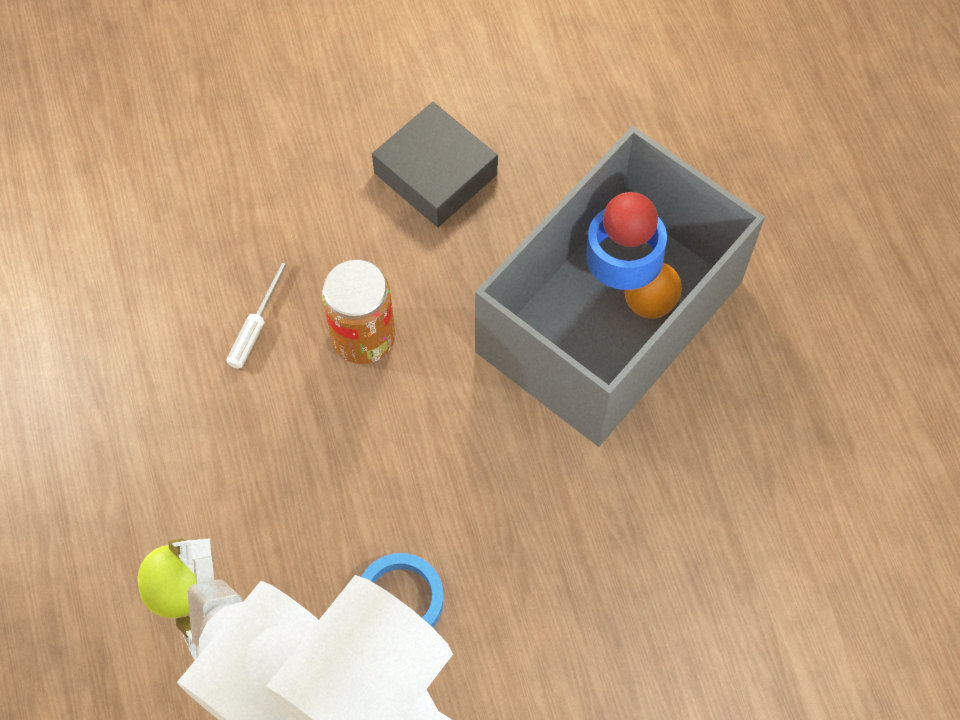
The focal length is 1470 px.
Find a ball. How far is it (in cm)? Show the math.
Pixel: (630, 219)
Opposite edges: (603, 219), (657, 219)
Size in pixels = 657 - 603 = 54 px
Physical size ≈ 6.5 cm
Depth = focal length · physical size / size in pixels = 1470 · 6.5 / 54 = 176.9 cm
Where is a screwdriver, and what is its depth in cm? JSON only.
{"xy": [252, 328], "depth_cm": 186.1}
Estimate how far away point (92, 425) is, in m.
1.831
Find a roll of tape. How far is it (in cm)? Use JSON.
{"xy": [620, 269], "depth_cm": 178.6}
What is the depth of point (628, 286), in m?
1.815
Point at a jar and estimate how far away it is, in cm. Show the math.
Pixel: (359, 311)
Opposite edges: (326, 317), (391, 306)
Size in pixels = √((391 - 326)² + (317 - 306)²) = 66 px
Physical size ≈ 7.9 cm
Depth = focal length · physical size / size in pixels = 1470 · 7.9 / 66 = 176.0 cm
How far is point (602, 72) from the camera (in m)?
2.048
